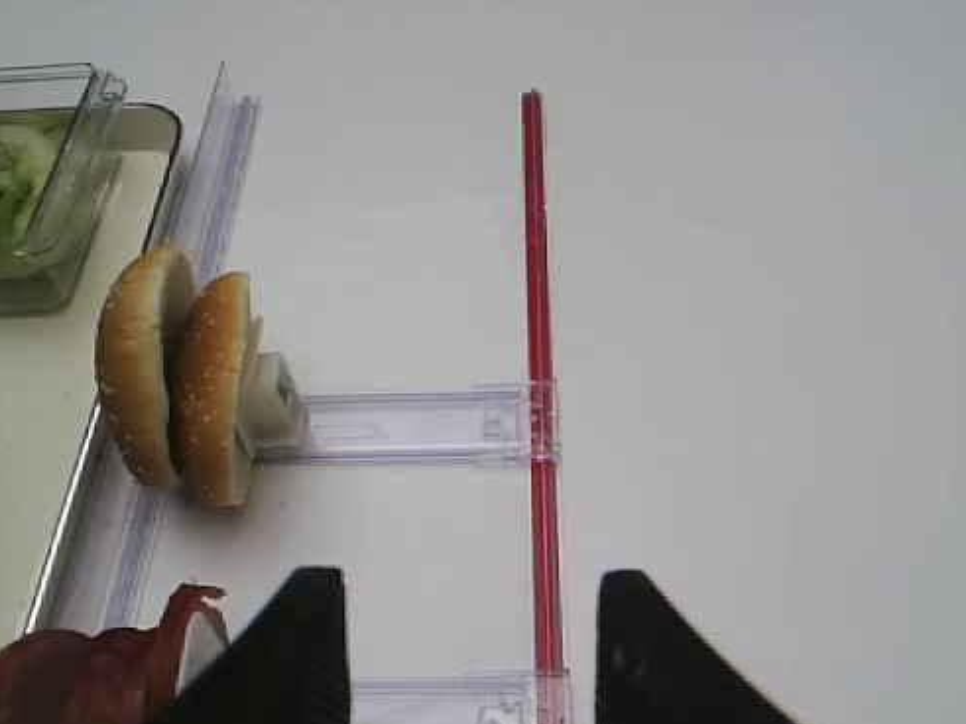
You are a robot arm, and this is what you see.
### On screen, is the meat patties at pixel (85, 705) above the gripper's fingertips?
No.

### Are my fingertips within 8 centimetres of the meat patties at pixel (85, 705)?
No

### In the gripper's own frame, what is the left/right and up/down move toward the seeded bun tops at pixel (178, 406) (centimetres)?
The in-plane displacement from the gripper axis to the seeded bun tops at pixel (178, 406) amounts to 10 centimetres to the left and 7 centimetres down.

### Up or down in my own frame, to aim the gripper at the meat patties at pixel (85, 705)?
In the gripper's frame, the vertical direction toward the meat patties at pixel (85, 705) is down.

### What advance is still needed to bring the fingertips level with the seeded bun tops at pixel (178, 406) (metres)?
Around 0.21 metres to go.

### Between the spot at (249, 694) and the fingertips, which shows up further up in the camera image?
The fingertips are further up in the camera image.

